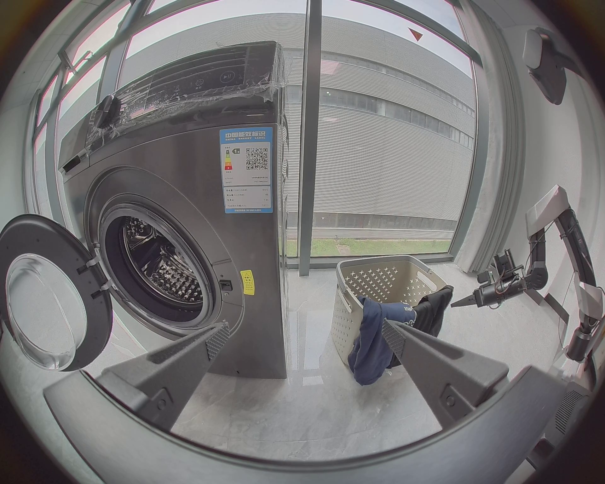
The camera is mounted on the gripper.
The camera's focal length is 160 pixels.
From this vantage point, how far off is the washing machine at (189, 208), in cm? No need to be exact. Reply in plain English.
Roughly 21 cm from the viewpoint.

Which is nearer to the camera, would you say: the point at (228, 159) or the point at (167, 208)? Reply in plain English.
It looks like the point at (228, 159) is nearer.

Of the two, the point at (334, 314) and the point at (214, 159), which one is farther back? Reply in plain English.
The point at (334, 314) is further away.

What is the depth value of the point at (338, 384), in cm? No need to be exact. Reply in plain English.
About 47 cm.

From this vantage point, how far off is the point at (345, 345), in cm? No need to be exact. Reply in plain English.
It's 51 cm away.

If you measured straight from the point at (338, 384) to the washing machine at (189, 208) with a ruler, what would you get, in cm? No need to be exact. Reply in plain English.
Roughly 70 cm in a straight line.

